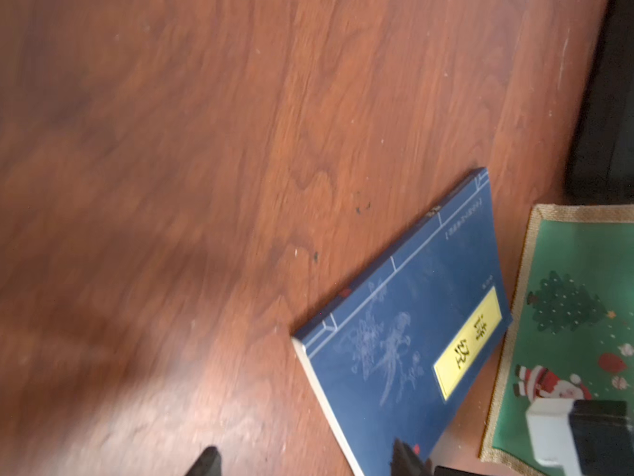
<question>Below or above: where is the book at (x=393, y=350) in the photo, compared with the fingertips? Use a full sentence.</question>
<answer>The book at (x=393, y=350) appears above the fingertips in the photo.</answer>
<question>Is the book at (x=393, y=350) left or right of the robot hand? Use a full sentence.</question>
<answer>From the hand's current position, the book at (x=393, y=350) is to the right.</answer>
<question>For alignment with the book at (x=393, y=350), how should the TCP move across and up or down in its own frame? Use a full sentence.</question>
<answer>The sideways and vertical offset from the gripper's axis to the book at (x=393, y=350) is 48 mm right and 35 mm down.</answer>
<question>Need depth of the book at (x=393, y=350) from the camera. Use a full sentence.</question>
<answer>The range from the camera to the book at (x=393, y=350) is 186 mm.</answer>
